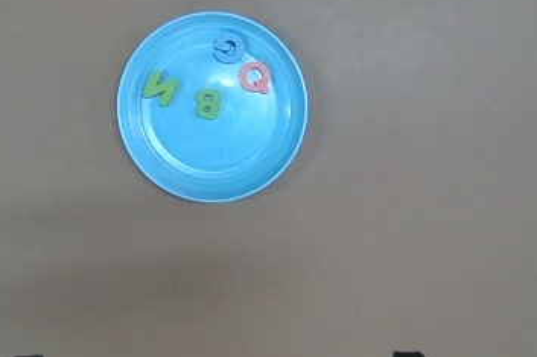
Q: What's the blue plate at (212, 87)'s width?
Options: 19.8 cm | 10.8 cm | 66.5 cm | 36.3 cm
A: 19.8 cm
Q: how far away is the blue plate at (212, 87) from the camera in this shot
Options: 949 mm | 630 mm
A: 630 mm
